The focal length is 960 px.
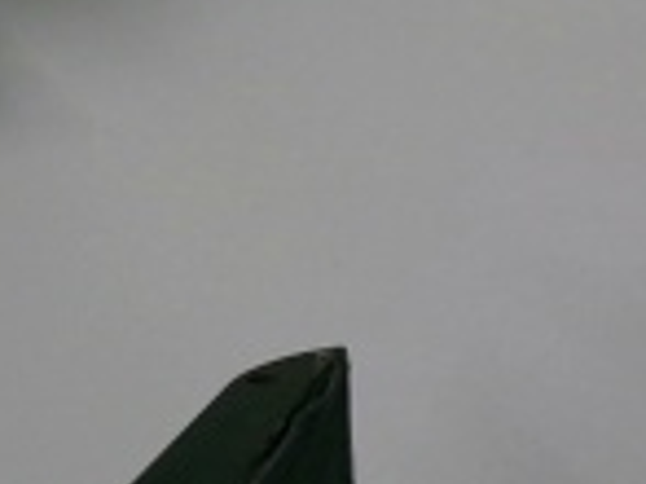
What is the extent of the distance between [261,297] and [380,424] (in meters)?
0.054

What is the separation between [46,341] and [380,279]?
0.086m

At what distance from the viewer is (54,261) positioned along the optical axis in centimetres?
27.8

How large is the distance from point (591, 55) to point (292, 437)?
0.686ft

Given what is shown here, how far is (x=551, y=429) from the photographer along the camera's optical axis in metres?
0.180

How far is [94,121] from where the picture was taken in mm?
328

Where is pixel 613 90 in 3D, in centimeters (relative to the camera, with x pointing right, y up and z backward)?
(7.7, 4.1, -25.0)

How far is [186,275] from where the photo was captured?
0.837 feet

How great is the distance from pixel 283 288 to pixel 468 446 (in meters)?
0.071

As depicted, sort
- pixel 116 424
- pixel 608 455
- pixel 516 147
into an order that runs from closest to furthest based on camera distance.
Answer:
1. pixel 608 455
2. pixel 116 424
3. pixel 516 147

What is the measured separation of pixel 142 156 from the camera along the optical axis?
30.3 centimetres

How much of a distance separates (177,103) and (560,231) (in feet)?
0.475

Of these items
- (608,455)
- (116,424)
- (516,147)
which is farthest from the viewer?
(516,147)

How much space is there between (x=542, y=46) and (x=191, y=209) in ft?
0.355

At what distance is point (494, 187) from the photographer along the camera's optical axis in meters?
0.238

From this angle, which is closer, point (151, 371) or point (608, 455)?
point (608, 455)

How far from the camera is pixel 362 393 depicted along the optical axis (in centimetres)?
20.5

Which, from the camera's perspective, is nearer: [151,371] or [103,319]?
[151,371]

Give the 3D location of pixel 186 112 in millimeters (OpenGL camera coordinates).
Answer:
(-39, 38, -313)

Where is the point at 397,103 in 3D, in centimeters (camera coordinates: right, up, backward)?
(2.2, 3.9, -27.9)

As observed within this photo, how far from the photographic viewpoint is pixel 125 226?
11.02 inches

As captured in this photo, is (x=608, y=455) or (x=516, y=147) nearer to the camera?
(x=608, y=455)

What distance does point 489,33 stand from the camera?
290 mm
